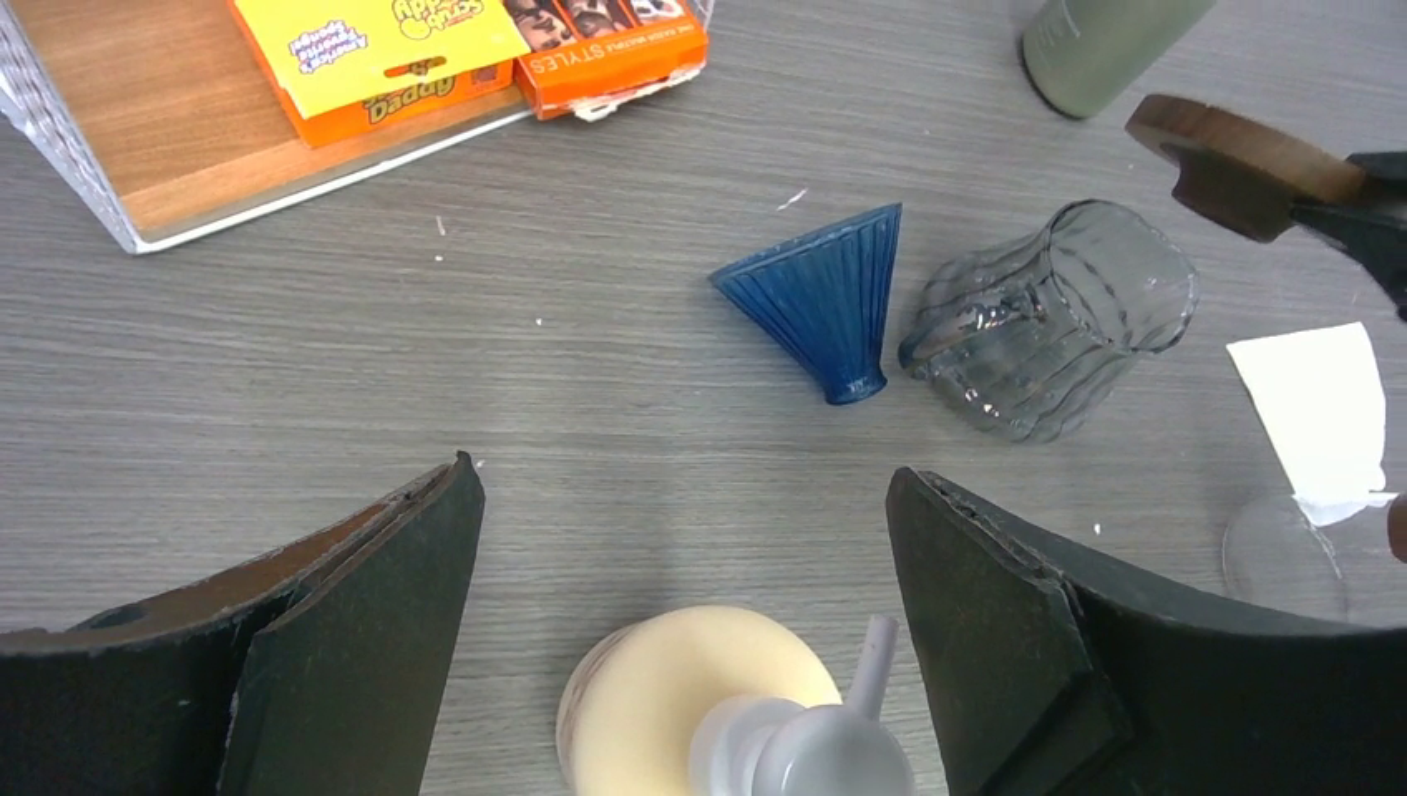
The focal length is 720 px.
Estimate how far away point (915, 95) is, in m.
0.453
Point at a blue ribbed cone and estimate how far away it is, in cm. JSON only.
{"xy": [808, 286], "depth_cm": 32.4}
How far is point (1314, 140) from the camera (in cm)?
54.4
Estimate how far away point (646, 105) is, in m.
0.398
